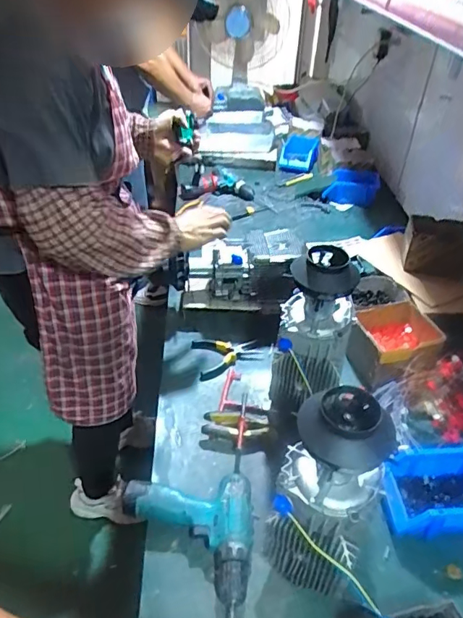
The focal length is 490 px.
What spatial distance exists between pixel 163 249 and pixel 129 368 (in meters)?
0.388

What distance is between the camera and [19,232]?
2.814 feet

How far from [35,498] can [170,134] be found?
3.908ft

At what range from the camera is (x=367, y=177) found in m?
1.609

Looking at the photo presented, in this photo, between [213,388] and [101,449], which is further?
[101,449]

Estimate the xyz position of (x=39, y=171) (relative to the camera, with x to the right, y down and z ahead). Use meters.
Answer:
(-0.358, -0.255, 0.920)

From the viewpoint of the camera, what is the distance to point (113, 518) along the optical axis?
4.873ft

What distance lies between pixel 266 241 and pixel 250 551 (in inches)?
25.47

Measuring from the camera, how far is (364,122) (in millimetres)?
1878

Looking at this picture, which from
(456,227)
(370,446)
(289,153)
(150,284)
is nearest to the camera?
(370,446)

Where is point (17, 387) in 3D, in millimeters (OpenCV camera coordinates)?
(-797, 292, 1836)

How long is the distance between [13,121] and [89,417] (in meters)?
0.670

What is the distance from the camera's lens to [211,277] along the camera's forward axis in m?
1.170

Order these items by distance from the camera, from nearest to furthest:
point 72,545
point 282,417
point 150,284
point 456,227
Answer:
point 282,417
point 456,227
point 72,545
point 150,284

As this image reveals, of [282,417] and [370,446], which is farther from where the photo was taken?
[282,417]

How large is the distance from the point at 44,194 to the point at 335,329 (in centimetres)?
49.7

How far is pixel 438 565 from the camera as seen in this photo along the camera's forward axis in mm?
733

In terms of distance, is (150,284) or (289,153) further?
(150,284)

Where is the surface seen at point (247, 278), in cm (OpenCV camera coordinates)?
(3.5, -6.9, 111.1)

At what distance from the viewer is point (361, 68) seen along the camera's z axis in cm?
175.6

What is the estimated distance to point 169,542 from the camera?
30.14 inches

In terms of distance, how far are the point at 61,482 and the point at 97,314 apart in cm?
84.8

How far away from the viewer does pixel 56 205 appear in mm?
715
